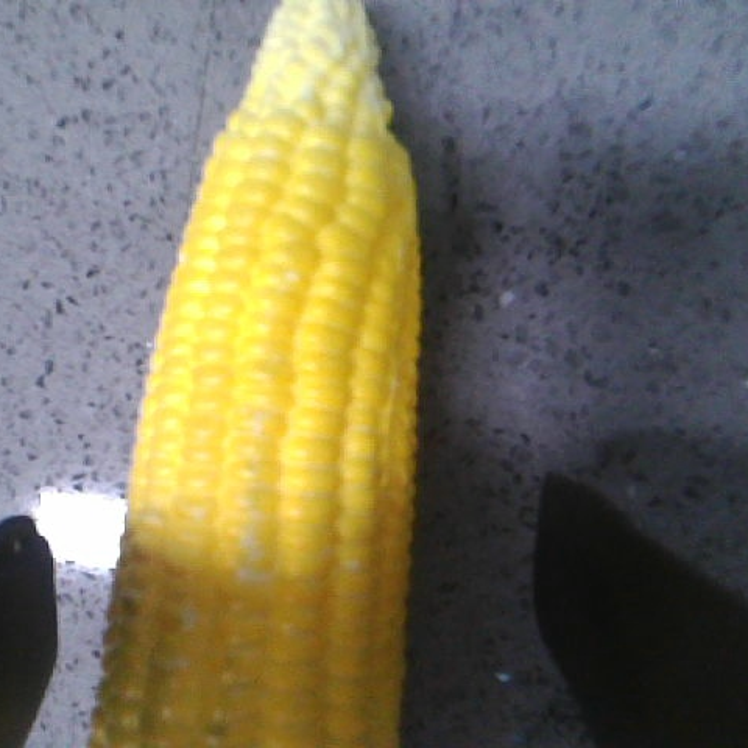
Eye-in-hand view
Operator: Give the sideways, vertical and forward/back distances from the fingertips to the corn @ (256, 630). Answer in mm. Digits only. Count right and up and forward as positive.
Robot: (-7, -1, -12)
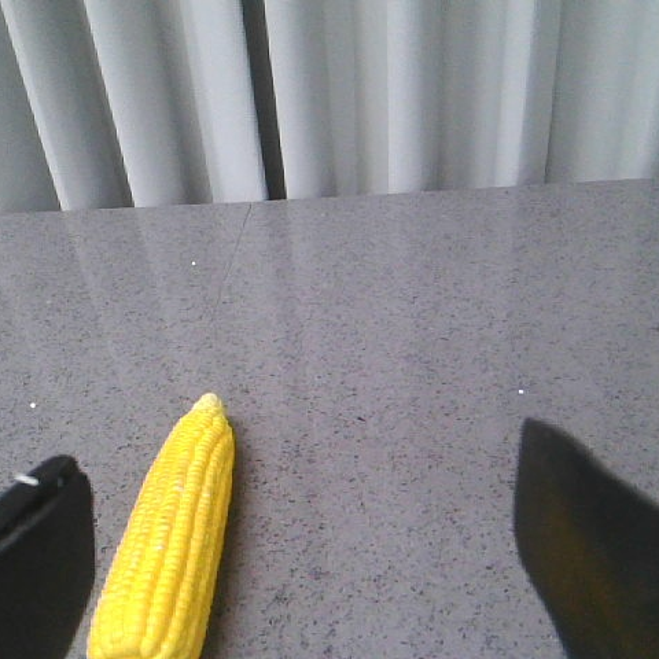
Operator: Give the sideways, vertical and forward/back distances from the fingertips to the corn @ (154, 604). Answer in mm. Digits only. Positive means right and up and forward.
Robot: (-63, -143, 125)
